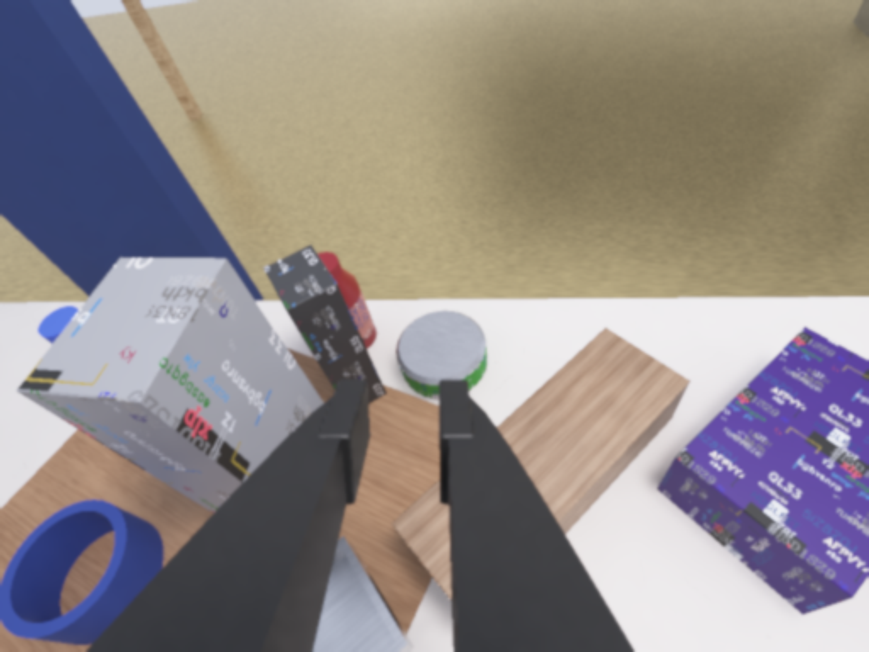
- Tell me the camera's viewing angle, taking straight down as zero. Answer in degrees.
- 39 degrees
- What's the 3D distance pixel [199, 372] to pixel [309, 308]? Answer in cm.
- 12.3 cm
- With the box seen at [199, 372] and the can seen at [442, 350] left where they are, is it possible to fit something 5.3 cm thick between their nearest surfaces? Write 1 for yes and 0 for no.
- 1
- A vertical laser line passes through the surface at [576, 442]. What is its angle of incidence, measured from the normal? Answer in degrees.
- 0 degrees
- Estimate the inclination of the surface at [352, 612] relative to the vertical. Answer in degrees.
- 90 degrees
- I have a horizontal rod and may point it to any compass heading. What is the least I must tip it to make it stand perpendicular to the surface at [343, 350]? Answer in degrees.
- 0 degrees
